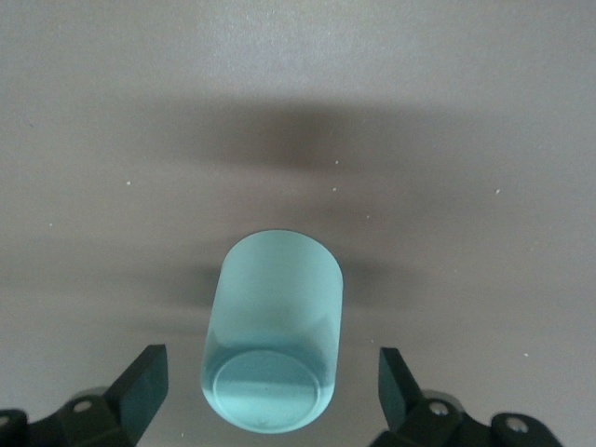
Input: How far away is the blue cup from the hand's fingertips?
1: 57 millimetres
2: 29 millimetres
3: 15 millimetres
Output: 2
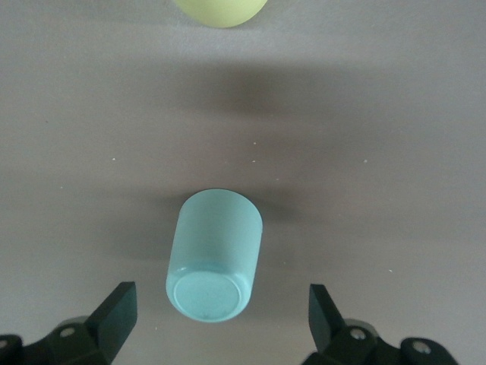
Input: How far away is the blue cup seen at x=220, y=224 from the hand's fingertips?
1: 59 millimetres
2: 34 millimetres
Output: 1
